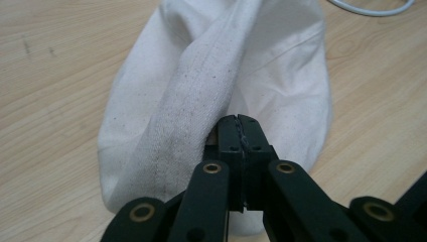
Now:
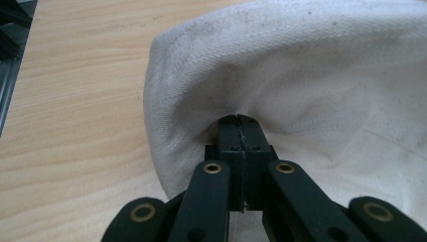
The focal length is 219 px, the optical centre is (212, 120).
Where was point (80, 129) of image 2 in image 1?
out of view
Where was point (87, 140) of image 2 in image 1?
out of view
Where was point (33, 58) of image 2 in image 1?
out of view
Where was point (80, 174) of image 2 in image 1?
out of view
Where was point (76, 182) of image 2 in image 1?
out of view
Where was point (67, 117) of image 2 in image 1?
out of view
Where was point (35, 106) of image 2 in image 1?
out of view
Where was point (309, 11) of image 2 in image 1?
out of view
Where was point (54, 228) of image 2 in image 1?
out of view
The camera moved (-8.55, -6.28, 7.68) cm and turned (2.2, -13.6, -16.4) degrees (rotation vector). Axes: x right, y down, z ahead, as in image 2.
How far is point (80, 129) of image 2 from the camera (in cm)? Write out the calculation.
Same point in image 1: out of view, so can't triangulate
Depth by eye ≈ 16.4 cm
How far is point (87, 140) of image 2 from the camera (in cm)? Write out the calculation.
Same point in image 1: out of view, so can't triangulate
Depth by eye ≈ 15.9 cm
